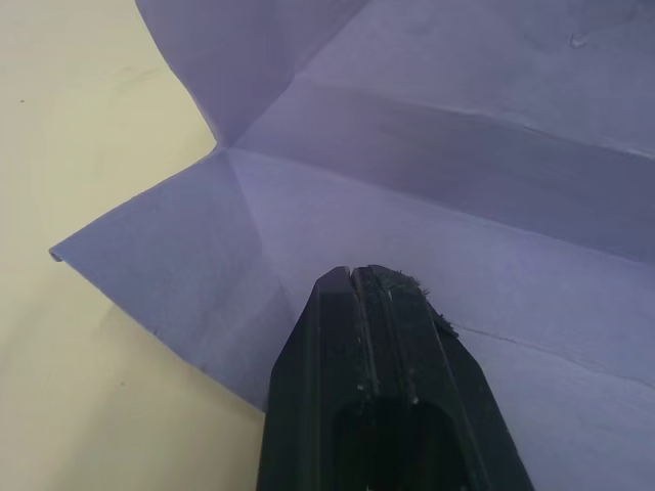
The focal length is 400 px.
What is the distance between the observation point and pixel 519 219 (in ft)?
0.377

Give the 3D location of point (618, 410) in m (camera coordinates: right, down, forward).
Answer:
(0.063, 0.036, 0.086)

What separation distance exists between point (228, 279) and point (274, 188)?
3.5 cm

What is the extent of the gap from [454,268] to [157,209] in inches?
3.06

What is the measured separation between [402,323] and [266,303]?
39mm

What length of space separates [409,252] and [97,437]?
0.085 metres

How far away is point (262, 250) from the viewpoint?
0.105 meters

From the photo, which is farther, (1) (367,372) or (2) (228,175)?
(2) (228,175)

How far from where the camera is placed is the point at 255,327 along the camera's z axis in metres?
0.088

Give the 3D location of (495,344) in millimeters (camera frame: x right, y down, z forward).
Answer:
(40, 24, 95)

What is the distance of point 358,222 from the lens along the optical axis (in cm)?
11.5

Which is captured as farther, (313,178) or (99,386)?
(313,178)

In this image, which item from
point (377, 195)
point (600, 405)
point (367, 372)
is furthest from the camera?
point (377, 195)

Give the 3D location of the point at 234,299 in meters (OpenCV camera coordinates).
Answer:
(-0.021, 0.012, 0.092)

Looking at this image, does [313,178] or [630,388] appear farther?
[313,178]

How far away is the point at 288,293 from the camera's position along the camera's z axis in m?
0.097

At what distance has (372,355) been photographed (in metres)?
0.060

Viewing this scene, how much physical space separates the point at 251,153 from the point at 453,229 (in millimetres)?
65

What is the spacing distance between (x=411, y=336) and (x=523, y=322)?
0.166 feet

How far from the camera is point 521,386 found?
0.089 metres

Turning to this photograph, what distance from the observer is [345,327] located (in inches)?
2.54

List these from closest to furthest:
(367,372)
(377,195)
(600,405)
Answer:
(367,372) < (600,405) < (377,195)

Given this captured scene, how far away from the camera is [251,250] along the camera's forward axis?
4.08 inches
